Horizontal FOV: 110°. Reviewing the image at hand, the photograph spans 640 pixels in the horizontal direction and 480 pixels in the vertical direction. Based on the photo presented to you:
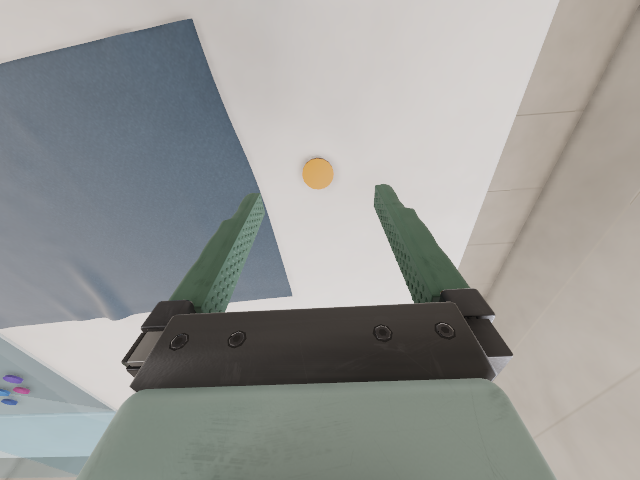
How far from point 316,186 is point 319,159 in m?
0.025

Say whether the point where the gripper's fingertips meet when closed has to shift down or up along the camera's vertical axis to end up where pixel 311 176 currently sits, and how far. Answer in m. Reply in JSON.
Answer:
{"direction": "up", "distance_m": 0.029}

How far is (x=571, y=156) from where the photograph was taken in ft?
2.873

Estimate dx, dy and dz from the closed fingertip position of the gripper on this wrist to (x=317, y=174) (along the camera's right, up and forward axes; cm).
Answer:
(-0.1, 3.0, 4.2)

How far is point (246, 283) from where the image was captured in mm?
291

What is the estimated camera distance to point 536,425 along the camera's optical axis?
1100 millimetres

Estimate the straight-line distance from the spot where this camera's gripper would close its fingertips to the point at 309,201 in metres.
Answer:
0.062

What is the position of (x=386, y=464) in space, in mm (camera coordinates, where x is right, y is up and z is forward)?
(11, -37, 37)

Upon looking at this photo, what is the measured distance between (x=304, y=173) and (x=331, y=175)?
0.025 metres

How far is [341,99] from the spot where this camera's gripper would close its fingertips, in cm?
8.2

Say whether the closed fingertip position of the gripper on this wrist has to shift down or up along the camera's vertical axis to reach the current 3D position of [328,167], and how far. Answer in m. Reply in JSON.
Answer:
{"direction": "up", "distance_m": 0.035}

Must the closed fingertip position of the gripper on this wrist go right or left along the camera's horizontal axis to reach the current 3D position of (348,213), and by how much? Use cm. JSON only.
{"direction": "right", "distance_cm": 3.1}

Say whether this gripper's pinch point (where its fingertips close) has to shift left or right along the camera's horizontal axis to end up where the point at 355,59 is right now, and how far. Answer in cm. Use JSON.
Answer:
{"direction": "right", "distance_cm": 2.7}

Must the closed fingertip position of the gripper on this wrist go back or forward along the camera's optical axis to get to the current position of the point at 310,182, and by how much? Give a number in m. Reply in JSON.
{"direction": "forward", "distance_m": 0.046}

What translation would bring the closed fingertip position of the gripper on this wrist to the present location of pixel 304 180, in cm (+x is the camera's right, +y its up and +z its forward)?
(-1.3, 2.6, 4.5)

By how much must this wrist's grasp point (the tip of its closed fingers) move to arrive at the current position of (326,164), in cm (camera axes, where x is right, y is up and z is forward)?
(0.7, 3.8, 3.7)

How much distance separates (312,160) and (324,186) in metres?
0.026

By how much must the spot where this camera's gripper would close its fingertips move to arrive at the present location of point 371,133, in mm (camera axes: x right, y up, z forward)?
(45, 60, 25)

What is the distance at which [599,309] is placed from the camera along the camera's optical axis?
813mm

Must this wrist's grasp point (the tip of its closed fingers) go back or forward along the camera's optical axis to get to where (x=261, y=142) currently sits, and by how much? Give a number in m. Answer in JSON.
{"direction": "forward", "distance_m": 0.029}
